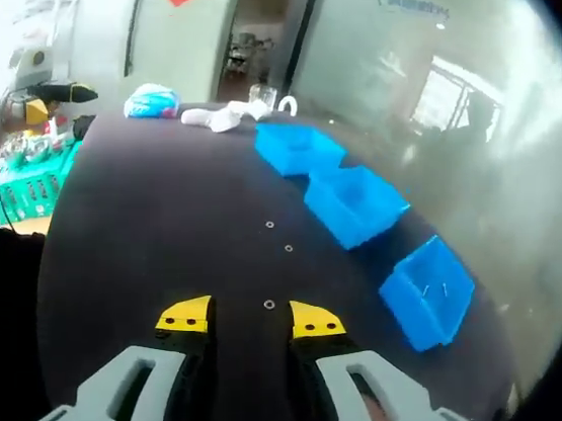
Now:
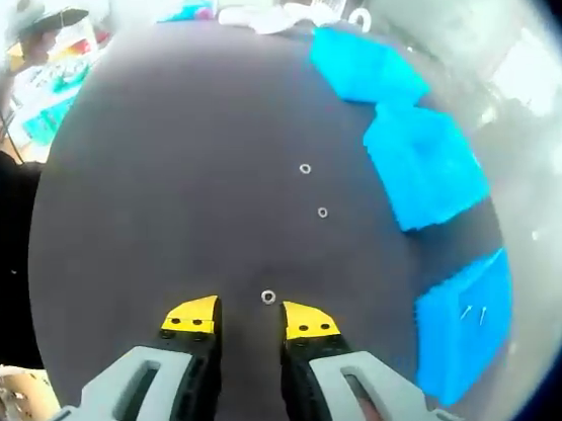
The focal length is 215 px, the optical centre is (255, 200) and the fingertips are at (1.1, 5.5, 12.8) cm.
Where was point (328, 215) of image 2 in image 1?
[293, 249]
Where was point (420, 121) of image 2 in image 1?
[344, 177]
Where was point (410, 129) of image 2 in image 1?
[337, 183]
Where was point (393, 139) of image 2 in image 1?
[325, 193]
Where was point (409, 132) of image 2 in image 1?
[337, 185]
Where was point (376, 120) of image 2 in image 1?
[310, 185]
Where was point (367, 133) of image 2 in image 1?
[305, 195]
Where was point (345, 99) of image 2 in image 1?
[286, 176]
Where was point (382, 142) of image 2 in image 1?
[317, 197]
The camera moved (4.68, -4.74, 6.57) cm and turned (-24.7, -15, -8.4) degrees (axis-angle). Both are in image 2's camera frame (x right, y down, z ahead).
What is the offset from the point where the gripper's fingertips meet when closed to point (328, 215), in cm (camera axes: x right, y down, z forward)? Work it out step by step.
Match in image 1: (293, 249)
Lens distortion: small
Corrected for the turn = (293, 249) rotated by (24.7, 15, 8.4) degrees = (354, 165)
Parallax in y = 165 - 215 = -50 px
Pixels from centre = 165 - 200 = -35 px
Depth = (focal length * move down - pixels from centre * move ahead) / parallax = (215 * (-4.74) - (-35) * 6.57) / (-50) = (-1019.1 - (-229.95)) / (-50) = -789.15 / (-50) = 15.8 cm
Right of the camera ≈ 5.6 cm
Down from the camera ≈ 1.2 cm
Offset = (right, down, depth) - fingertips = (5.6, 1.2, 15.8) - (1.1, 5.5, 12.8) = (4.5, -4.3, 3.0) cm
Between the fingers? no
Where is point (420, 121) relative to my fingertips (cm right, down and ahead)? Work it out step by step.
Match in image 1: (344, 177)
Lens distortion: too large to triangulate
Estimated depth ≈ 18.4 cm
Right of the camera ≈ 19.3 cm
Down from the camera ≈ -9.1 cm
Offset = (right, down, depth) - fingertips = (19.3, -9.1, 18.4) - (1.1, 5.5, 12.8) = (18.2, -14.6, 5.6) cm
Between the fingers? no
